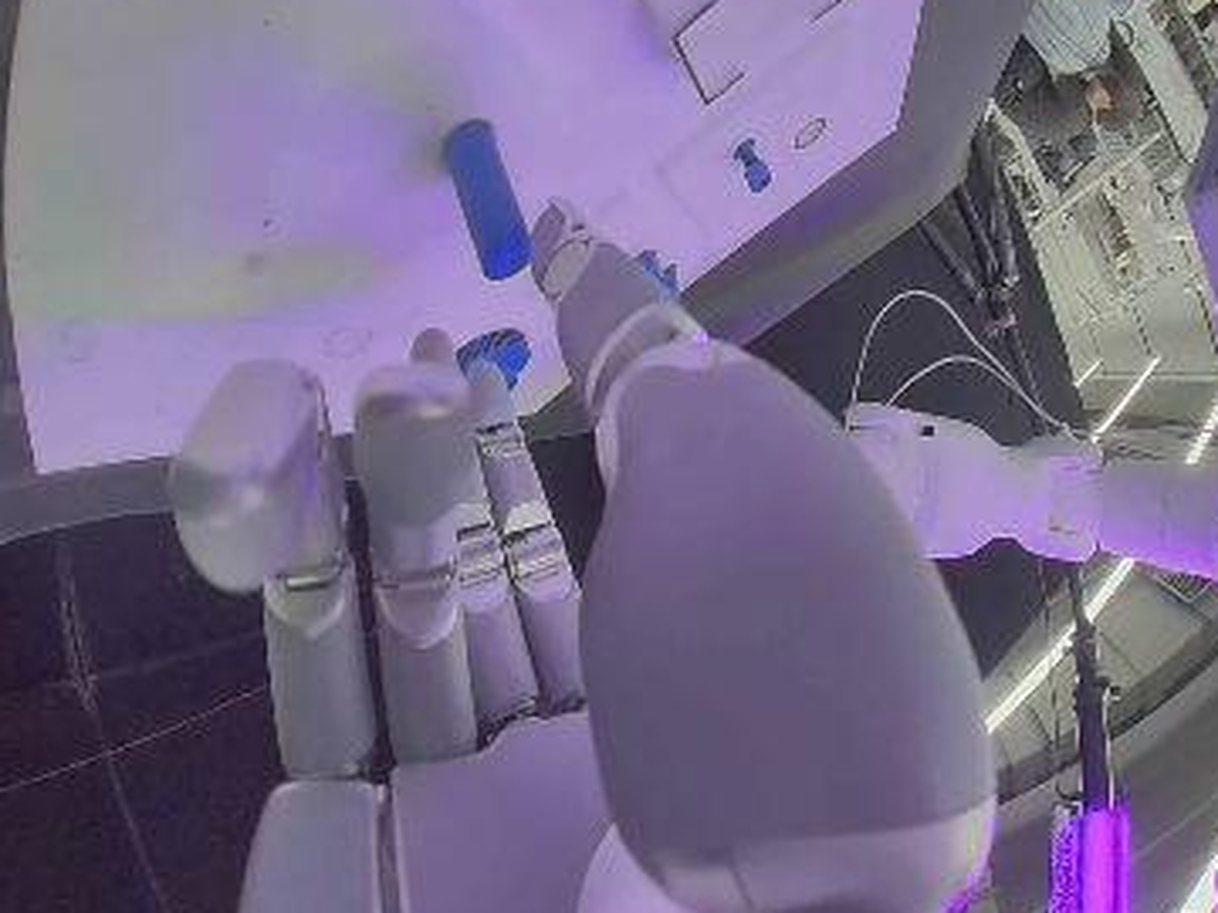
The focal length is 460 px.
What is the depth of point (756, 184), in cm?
21.2
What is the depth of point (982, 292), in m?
0.596
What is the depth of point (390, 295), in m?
0.185
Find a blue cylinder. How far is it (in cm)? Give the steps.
Location: (482, 184)
Opposite edges: (462, 126), (514, 277)
Size in the image = √((514 − 462)² + (277 − 126)²) = 160 px
Actual size ≈ 4.5 cm
Depth = focal length × actual size / size in the image = 460 × 4.5 / 160 = 12.9 cm
